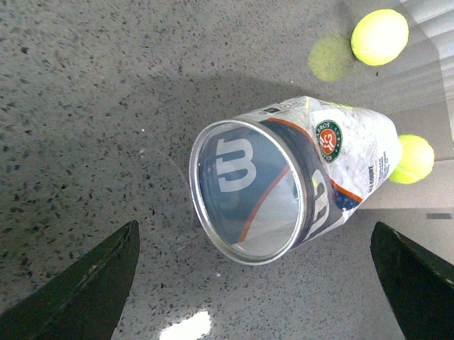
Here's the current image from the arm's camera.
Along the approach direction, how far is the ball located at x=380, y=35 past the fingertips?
roughly 31.1 centimeters

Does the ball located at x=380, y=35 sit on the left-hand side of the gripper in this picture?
no

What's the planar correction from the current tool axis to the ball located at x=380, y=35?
18.3 centimeters to the right and 4.5 centimeters up

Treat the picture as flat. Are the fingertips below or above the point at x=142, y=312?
above

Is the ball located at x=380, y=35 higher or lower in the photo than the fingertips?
higher

